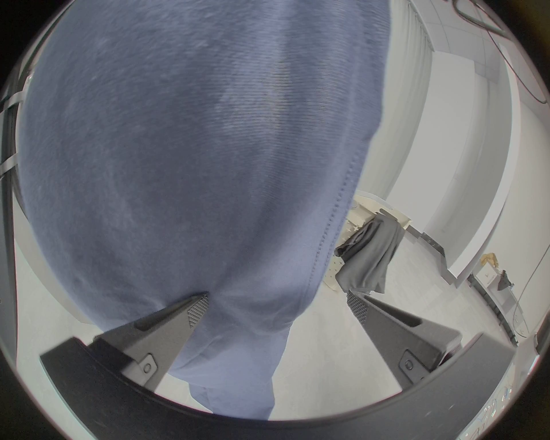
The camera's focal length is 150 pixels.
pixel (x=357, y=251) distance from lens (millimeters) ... 389
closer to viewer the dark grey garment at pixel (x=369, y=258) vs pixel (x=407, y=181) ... dark grey garment at pixel (x=369, y=258)
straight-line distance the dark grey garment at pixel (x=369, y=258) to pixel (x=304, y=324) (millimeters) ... 283
